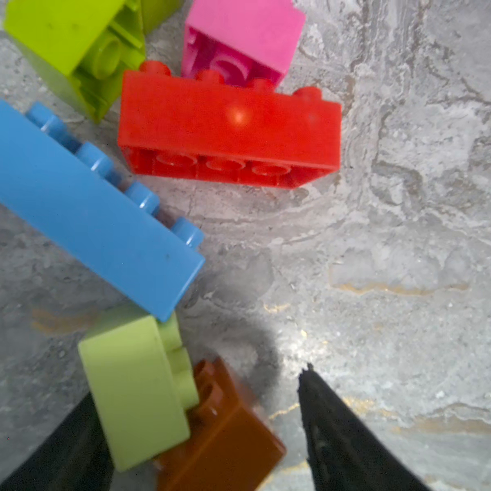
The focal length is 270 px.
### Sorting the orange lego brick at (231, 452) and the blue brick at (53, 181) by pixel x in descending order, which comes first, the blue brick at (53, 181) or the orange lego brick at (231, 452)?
the orange lego brick

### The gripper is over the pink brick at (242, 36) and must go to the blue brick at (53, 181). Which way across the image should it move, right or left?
left

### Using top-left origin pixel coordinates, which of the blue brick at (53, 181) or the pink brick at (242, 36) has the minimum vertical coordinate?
the pink brick

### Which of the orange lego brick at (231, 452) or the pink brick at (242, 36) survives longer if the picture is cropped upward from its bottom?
the pink brick

